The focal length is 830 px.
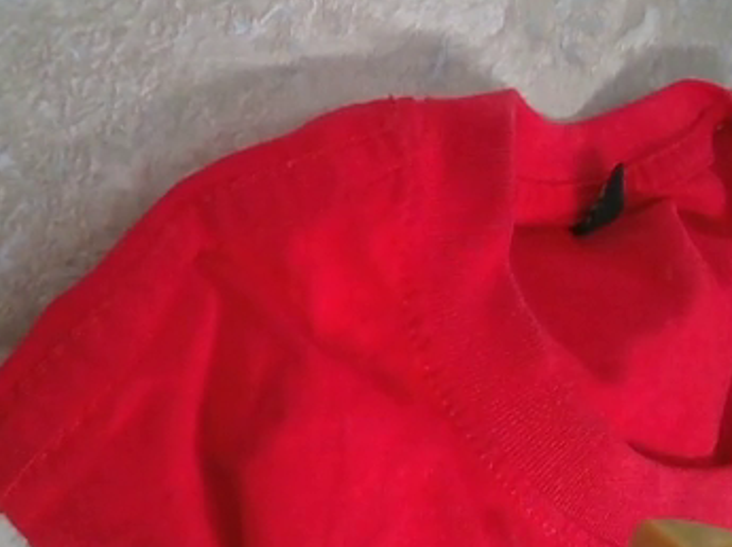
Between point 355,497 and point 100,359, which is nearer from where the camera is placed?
point 100,359

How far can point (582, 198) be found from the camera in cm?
21.4

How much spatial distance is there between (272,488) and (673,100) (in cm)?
16.6

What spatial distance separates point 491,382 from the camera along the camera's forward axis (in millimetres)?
155

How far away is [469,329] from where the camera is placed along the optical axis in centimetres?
15.3

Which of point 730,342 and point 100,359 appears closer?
point 100,359

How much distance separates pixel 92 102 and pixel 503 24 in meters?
0.111

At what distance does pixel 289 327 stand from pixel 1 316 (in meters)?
0.044

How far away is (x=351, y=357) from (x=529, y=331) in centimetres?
3.9

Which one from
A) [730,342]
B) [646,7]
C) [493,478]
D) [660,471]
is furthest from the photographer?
[646,7]

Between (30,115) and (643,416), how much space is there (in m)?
0.140

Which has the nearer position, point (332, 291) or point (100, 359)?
point (100, 359)

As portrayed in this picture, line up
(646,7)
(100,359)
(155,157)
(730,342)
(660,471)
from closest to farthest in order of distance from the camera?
1. (100,359)
2. (155,157)
3. (660,471)
4. (730,342)
5. (646,7)

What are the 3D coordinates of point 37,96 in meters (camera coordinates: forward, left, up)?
(0.119, 0.049, 0.027)

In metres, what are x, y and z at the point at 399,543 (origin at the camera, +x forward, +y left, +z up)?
(0.144, -0.006, -0.046)

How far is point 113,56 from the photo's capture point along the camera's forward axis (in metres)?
0.127

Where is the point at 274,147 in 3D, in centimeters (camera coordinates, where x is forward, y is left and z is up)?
(13.4, 1.5, 2.0)

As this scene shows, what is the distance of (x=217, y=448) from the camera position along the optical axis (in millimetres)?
126

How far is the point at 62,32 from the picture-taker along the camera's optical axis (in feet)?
0.398

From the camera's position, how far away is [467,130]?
15.3 cm

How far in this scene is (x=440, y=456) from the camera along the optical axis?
150 mm

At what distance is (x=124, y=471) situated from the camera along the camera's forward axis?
11.6cm
